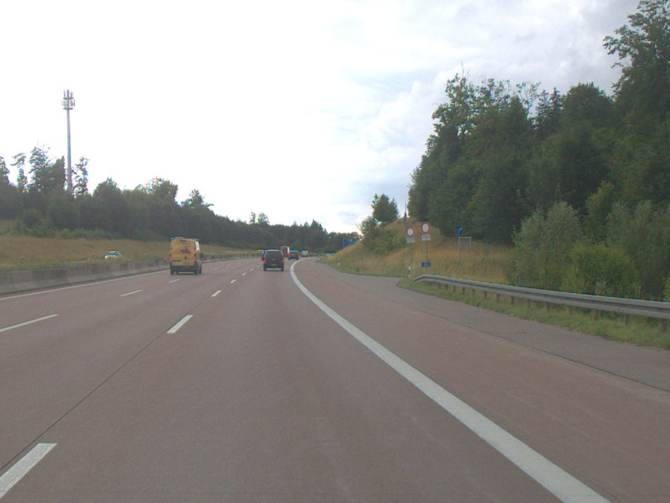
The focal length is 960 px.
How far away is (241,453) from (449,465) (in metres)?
1.63

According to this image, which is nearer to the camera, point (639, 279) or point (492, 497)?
point (492, 497)

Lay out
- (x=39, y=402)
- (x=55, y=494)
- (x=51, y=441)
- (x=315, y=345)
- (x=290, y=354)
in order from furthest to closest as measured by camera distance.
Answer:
(x=315, y=345)
(x=290, y=354)
(x=39, y=402)
(x=51, y=441)
(x=55, y=494)

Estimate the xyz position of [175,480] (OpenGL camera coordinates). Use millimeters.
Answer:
(-1115, -1520, -6658)

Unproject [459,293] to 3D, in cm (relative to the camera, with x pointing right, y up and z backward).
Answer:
(496, -158, -3876)

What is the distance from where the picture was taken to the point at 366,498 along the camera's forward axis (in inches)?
245

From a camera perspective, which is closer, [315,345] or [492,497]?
[492,497]

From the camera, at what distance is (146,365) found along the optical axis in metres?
13.7

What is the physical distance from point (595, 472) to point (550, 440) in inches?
46.0

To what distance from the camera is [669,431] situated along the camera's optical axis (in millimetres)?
8988

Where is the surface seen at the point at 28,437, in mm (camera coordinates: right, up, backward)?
(-2587, -1494, -7999)

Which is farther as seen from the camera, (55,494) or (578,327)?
(578,327)

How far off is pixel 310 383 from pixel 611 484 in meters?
5.52

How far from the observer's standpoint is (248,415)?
9.46 meters

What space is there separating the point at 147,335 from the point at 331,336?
362 cm

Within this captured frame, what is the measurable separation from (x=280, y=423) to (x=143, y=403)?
5.97 ft

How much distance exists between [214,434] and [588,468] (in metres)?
3.08

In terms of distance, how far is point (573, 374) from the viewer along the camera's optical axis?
13.3 meters

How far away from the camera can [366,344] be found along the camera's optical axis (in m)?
17.5

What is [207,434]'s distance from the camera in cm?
835

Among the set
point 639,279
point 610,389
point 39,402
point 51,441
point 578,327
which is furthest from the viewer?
point 639,279

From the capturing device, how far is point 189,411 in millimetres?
9696

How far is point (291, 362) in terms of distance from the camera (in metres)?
14.4
